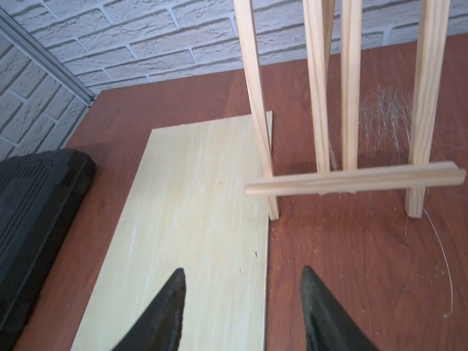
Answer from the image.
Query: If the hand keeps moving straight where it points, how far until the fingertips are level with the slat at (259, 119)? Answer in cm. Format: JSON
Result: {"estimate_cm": 17.9}
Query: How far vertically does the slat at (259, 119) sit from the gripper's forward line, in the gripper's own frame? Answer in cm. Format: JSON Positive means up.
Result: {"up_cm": 1.6}
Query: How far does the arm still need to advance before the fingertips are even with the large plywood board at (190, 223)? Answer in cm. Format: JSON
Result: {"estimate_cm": 22.0}
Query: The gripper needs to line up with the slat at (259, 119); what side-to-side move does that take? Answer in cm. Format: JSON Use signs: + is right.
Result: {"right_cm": 1.5}
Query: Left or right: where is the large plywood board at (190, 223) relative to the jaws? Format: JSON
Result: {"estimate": "left"}
